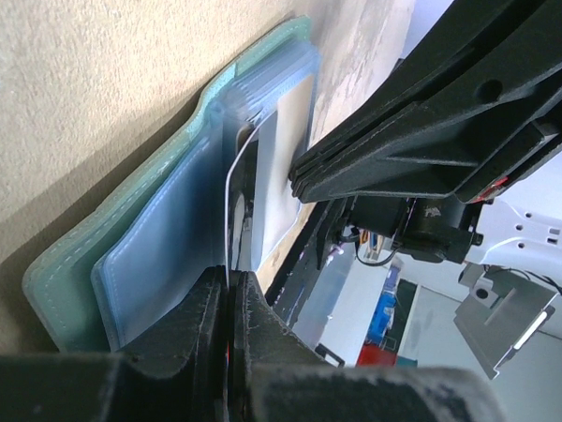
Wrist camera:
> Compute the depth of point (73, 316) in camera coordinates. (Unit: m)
0.091 metres.
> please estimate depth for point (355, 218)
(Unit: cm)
Estimated at 49.8 centimetres.
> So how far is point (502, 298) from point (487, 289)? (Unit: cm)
3.7 centimetres
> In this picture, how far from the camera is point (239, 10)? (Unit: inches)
About 5.3 inches from the camera.
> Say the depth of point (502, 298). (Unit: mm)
It's about 913 millimetres away.
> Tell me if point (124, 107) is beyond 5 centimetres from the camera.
Yes.
